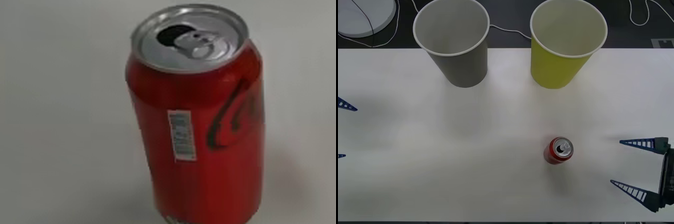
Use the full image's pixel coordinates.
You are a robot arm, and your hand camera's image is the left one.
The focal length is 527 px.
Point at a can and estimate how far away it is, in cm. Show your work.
Position in the image: (199, 124)
Endpoints: (137, 122), (264, 118)
Apparent size = √((264 - 137)² + (122 - 118)²) = 127 px
Real size ≈ 6.2 cm
Depth = focal length × real size / apparent size = 527 × 6.2 / 127 = 25.7 cm
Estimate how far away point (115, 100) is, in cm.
39.6
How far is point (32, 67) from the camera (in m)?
0.43
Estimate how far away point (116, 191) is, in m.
0.33
